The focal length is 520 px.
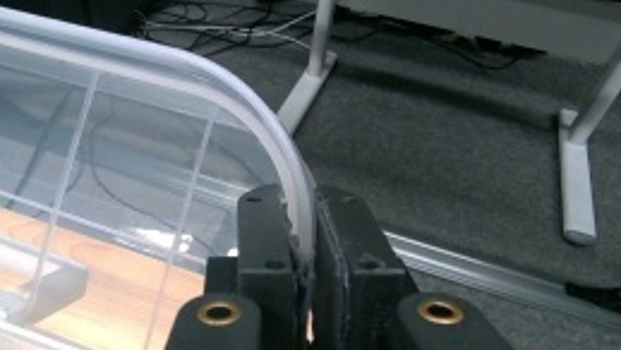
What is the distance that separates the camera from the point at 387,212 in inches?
51.17

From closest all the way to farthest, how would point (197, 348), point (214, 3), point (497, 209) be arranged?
point (197, 348), point (497, 209), point (214, 3)

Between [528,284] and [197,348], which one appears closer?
[197,348]

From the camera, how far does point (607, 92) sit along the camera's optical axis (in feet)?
4.56

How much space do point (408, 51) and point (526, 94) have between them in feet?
1.29

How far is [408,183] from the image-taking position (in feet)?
4.52

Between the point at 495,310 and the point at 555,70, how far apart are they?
100.5cm

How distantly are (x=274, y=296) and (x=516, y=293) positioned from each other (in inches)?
47.89

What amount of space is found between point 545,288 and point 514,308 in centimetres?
9.1

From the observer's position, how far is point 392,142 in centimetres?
148.5

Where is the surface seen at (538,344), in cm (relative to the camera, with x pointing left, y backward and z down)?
(-46.5, -111.6, 34.9)

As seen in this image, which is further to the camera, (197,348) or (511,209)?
(511,209)

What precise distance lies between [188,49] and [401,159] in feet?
2.54

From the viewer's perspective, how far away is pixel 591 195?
4.501 ft

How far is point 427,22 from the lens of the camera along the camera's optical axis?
145.0cm

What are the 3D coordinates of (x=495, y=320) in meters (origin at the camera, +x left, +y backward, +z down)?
(-0.386, -1.140, 0.308)

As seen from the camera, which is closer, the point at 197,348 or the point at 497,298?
the point at 197,348

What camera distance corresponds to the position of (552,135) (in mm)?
1586

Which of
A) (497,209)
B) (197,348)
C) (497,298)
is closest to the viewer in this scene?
(197,348)

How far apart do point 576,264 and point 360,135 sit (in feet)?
2.00

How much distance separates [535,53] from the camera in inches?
72.99

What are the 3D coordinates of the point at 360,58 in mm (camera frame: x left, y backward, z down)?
(-160, -1760, -382)

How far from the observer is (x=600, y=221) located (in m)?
1.36
